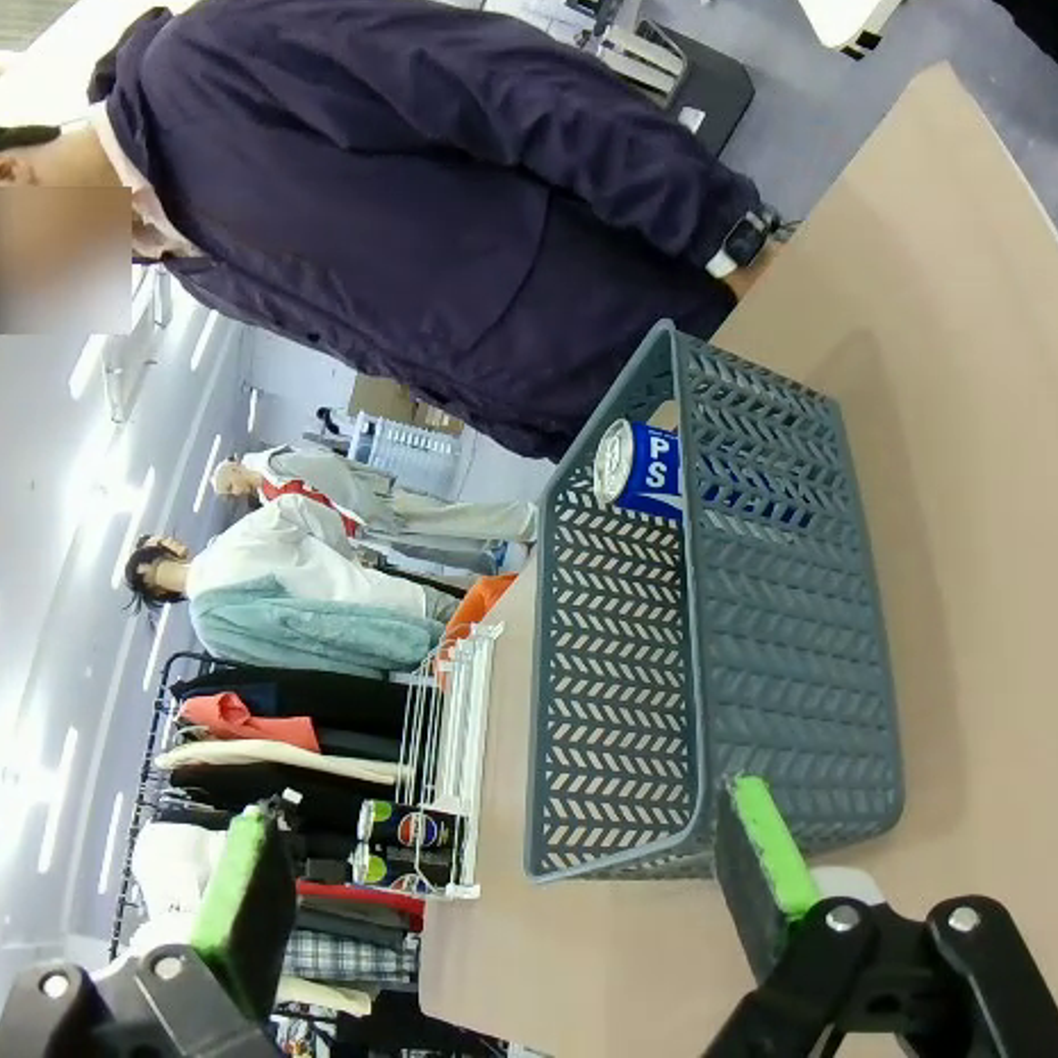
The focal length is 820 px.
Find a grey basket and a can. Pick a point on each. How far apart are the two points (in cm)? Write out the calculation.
Grey basket: at (713, 647), depth ≈ 37.3 cm
Can: at (638, 456), depth ≈ 52.9 cm
Difference in the image plane ≈ 10.3 cm
Depth difference = 52.9 - 37.3 = 15.6 cm
Total distance = sqrt(difference in the image plane^2 + depth difference^2) = sqrt(10.3^2 + 15.6^2) = 18.7 cm
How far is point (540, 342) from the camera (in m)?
0.717
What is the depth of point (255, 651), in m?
1.806
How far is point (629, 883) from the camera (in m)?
0.626
